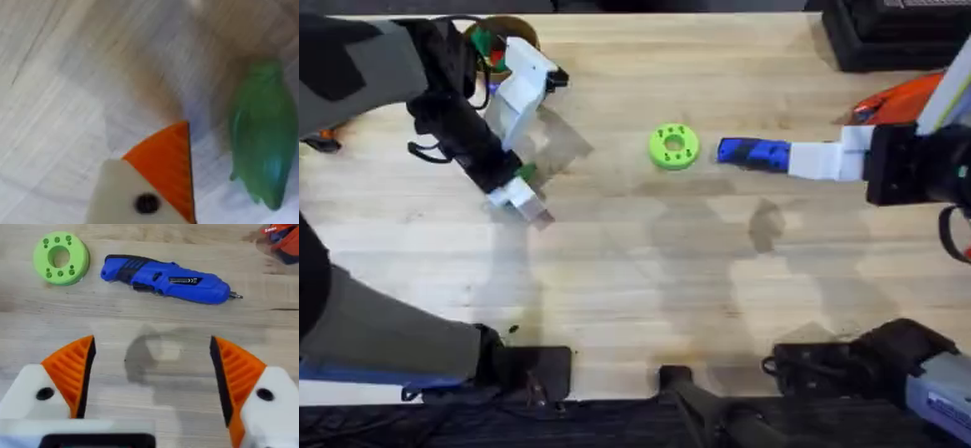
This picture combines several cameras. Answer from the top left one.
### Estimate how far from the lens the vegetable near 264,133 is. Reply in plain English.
The depth is 18.0cm.

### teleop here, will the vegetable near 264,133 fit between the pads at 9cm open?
Yes

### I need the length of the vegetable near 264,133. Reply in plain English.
It's 8.7cm long.

